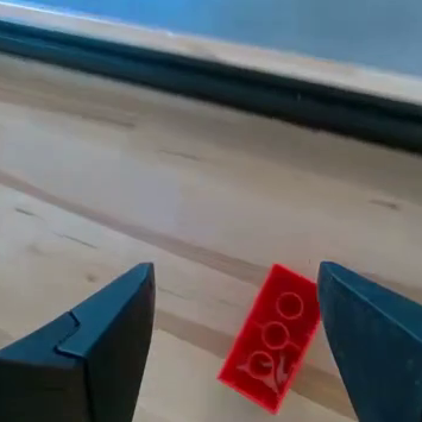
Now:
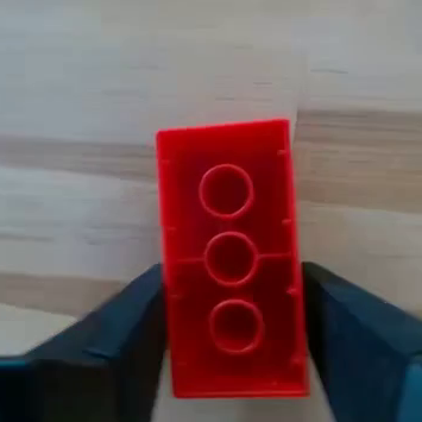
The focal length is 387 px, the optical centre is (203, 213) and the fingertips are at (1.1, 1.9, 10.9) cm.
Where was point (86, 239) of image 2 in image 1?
[205, 303]
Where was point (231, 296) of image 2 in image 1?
[265, 351]
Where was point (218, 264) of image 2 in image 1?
[271, 333]
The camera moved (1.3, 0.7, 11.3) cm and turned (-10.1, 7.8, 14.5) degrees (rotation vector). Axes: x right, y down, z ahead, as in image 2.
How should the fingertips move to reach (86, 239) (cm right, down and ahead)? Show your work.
In image 1: (205, 303)
Lens distortion: small
With the camera's turn undone = (205, 303) rotated by (10.1, -7.8, -14.5) degrees = (167, 237)
Disparity in x = 167 - 86 = 81 px
Pixels from centre = 167 - 203 = -36 px
Depth = (focal length * move right - pixels from centre * move ahead) / disparity = (387 * 1.3 - (-36) * 11.3) / 81 = (503.1 - (-406.8)) / 81 = 909.9 / 81 = 11.2 cm
Right of the camera = (x - centre x) * depth / focal length = (86 - 203) * 11.2 / 387 = -3.4 cm
Down from the camera = (y - centre y) * depth / focal length = (239 - 213) * 11.2 / 387 = 0.8 cm
Offset = (right, down, depth) - fingertips = (-3.4, 0.8, 11.2) - (1.1, 1.9, 10.9) = (-4.5, -1.1, 0.3) cm
Would closing now pinch that exact spot? maybe
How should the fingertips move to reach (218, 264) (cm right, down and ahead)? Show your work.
In image 1: (271, 333)
Lens distortion: small
With the camera's turn undone = (271, 333) rotated by (10.1, -7.8, -14.5) degrees = (235, 247)
Disparity in x = 235 - 218 = 17 px
Pixels from centre = 235 - 203 = 32 px
Depth = (focal length * move right - pixels from centre * move ahead) / disparity = (387 * 1.3 - 32 * 11.3) / 17 = (503.1 - 361.6) / 17 = 141.5 / 17 = 8.3 cm
Right of the camera = (x - centre x) * depth / focal length = (218 - 203) * 8.3 / 387 = 0.3 cm
Down from the camera = (y - centre y) * depth / focal length = (264 - 213) * 8.3 / 387 = 1.1 cm
Offset = (right, down, depth) - fingertips = (0.3, 1.1, 8.3) - (1.1, 1.9, 10.9) = (-0.8, -0.8, -2.6) cm
Would closing now pinch that exact spot? maybe
